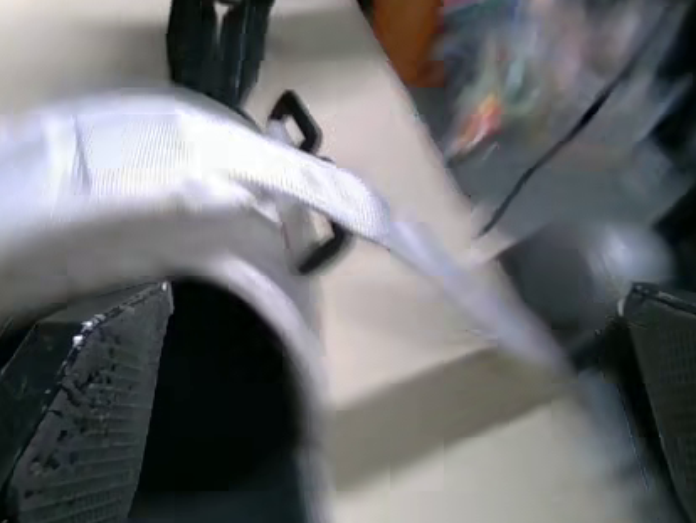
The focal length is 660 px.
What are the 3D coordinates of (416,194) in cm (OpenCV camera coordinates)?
(2.7, -2.6, 25.7)

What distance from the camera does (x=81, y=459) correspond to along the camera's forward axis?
0.068m

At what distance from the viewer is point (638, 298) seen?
3.97 inches

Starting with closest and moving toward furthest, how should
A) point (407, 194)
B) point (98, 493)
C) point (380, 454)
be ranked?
point (98, 493)
point (380, 454)
point (407, 194)

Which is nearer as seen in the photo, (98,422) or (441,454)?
(98,422)

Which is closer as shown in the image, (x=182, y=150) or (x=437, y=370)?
(x=182, y=150)

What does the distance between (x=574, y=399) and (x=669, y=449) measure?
123 mm

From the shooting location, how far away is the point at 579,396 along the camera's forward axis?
0.205 m

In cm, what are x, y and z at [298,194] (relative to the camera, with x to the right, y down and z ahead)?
(-0.9, -1.2, 12.2)

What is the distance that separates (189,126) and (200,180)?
1.4 centimetres

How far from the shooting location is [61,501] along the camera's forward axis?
6.4 cm

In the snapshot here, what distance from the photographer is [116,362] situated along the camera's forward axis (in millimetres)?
78

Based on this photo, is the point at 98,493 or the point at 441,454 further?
the point at 441,454

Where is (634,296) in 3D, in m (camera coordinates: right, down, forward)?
(0.045, 0.006, 0.104)

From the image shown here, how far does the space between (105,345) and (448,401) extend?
13.8 centimetres

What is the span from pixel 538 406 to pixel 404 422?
43 mm

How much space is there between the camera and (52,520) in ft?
0.203

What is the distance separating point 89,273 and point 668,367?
3.50 inches

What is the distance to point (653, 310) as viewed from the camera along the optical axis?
95 mm

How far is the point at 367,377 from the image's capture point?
0.648 feet

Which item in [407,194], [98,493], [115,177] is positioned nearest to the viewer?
[98,493]

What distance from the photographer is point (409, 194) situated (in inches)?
10.10

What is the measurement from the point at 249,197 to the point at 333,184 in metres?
0.019
